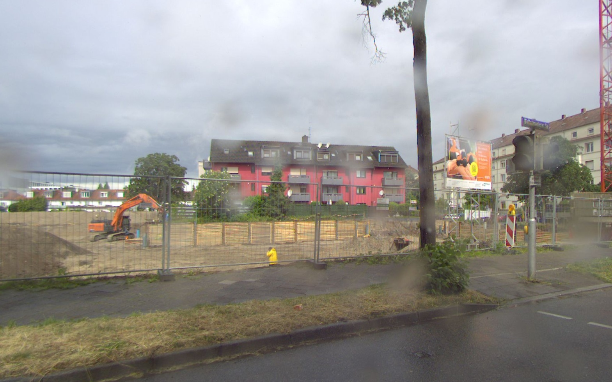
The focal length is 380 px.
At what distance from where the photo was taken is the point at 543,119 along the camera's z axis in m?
8.44

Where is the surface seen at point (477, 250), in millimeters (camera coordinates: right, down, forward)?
(5548, 1842, 12135)

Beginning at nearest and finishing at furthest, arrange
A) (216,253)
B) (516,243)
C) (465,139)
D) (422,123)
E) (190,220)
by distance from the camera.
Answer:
(422,123), (516,243), (465,139), (216,253), (190,220)

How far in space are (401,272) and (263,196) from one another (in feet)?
149

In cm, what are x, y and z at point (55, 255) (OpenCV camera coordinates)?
(-1833, 455, 2874)

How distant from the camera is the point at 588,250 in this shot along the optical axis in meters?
12.7

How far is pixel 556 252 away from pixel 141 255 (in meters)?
28.3

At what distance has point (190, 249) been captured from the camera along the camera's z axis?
3392cm

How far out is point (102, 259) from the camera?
28.7 meters

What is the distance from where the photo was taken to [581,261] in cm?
974

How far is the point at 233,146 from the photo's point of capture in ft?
213

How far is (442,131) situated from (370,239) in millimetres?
24247

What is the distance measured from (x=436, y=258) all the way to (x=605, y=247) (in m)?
11.6

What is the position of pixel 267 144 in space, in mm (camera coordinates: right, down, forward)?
(-6333, -7311, 63711)

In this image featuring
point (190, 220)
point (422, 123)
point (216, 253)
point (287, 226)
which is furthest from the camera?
point (287, 226)

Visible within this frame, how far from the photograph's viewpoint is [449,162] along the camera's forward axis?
49.9 ft

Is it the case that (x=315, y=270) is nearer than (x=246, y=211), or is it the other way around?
(x=315, y=270)

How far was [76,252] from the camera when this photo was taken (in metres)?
31.9

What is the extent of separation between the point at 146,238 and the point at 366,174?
38.5 meters

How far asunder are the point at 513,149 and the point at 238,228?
125 ft

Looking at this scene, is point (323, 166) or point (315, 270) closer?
point (315, 270)

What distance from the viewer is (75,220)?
235ft

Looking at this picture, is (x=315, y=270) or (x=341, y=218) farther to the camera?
(x=341, y=218)
